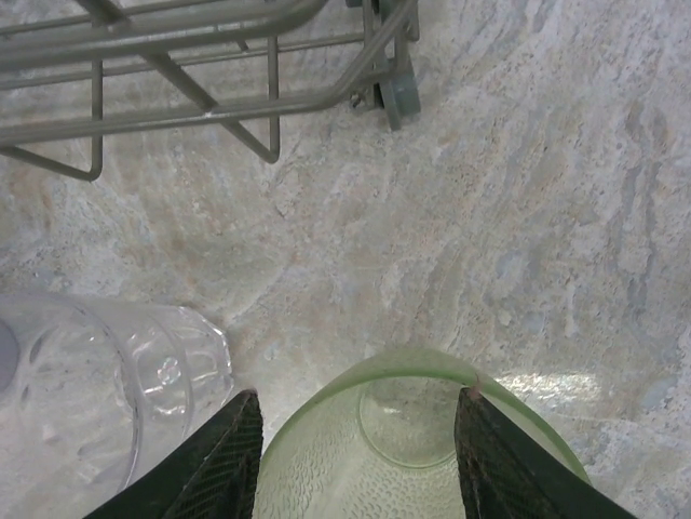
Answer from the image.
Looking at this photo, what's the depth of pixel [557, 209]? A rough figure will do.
The depth of pixel [557, 209] is 20 centimetres.
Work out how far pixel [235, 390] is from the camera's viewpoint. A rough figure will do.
From the viewpoint of this photo, pixel [235, 390] is 21 centimetres away.
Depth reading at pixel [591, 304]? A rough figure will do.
The distance from the camera to pixel [591, 304] comes out to 19 centimetres.
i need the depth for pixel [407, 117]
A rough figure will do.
The picture puts pixel [407, 117] at a depth of 21 centimetres.
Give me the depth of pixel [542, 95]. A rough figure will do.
Along the camera's viewing axis, pixel [542, 95] is 20 centimetres out.
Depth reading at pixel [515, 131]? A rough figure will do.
The z-distance from the camera to pixel [515, 131] is 20 centimetres.
